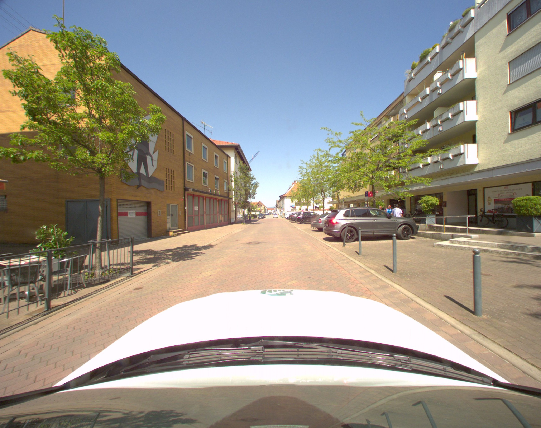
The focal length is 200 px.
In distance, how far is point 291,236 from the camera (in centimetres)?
1308

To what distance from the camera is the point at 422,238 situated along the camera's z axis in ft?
32.5

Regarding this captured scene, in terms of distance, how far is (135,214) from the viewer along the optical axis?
12827 millimetres

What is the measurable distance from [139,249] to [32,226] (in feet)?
24.5

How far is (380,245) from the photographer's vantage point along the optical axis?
8.32 metres

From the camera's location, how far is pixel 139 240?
12.8 metres

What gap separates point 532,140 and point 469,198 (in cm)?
596

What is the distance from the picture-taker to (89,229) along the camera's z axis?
427 inches

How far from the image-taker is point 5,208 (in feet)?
38.4

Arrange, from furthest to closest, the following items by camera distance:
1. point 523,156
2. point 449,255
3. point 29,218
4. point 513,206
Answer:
point 29,218 → point 523,156 → point 513,206 → point 449,255

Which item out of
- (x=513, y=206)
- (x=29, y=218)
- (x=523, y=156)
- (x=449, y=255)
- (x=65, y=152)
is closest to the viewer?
(x=65, y=152)

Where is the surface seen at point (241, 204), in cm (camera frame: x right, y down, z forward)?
(-479, -116, 2965)

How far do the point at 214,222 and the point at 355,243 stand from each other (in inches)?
732

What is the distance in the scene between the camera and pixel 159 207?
14.6 meters

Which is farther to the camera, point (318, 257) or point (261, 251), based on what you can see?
point (261, 251)

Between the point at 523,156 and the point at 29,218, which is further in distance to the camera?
the point at 29,218

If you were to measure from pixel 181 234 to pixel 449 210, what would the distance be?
20.6 m

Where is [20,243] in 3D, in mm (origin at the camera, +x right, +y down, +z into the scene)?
(-14280, 1719, 11375)

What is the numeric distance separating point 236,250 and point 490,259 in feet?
27.3

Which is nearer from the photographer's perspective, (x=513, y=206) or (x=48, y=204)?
(x=513, y=206)

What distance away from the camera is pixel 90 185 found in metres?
11.0

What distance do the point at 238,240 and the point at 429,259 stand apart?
30.4ft

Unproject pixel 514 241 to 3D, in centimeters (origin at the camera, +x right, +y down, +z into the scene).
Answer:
(781, 92, 658)
